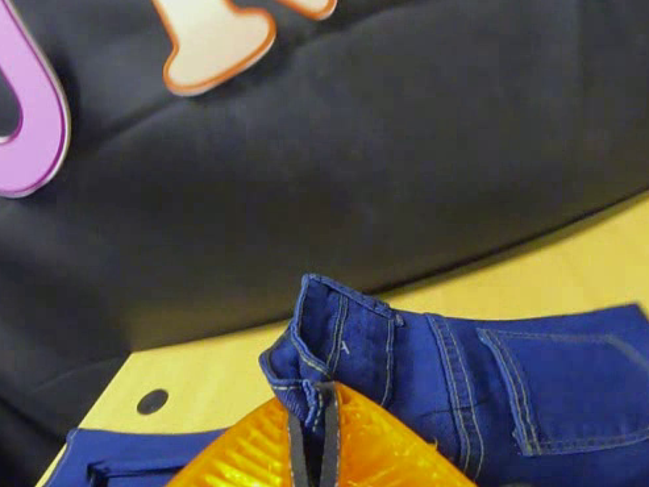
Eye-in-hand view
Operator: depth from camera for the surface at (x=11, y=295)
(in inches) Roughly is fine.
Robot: approx. 21 in
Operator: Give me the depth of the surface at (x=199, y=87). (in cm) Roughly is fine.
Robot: approx. 38 cm
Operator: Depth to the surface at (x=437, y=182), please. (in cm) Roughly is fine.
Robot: approx. 43 cm
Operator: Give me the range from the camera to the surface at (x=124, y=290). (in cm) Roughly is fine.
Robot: approx. 52 cm
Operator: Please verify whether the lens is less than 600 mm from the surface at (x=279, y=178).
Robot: yes
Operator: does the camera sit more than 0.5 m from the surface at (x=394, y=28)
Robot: no
